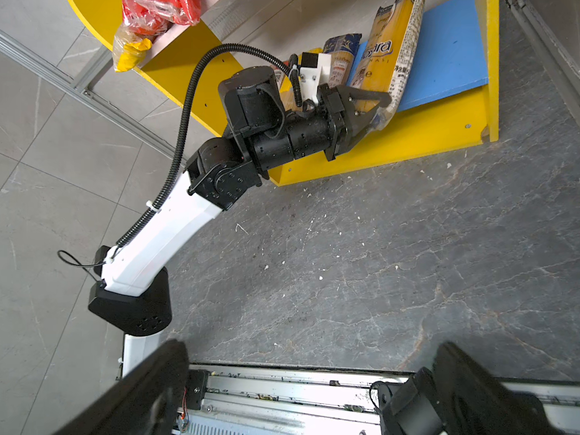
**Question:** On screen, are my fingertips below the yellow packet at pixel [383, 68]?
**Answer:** Yes.

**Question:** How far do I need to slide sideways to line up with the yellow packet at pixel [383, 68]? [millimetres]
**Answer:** Right: 114 millimetres.

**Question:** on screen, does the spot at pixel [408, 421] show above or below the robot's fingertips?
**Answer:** Below.

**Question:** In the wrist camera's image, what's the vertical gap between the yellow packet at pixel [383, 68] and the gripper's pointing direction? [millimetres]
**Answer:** Up: 86 millimetres.

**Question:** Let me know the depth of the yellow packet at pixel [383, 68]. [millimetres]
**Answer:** 386 millimetres.

